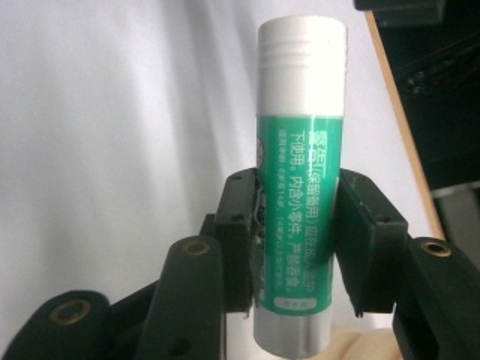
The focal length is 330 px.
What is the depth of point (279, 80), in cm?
8.7
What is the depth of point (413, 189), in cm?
42.0
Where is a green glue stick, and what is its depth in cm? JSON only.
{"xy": [302, 41], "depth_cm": 8.4}
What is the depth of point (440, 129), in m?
1.715
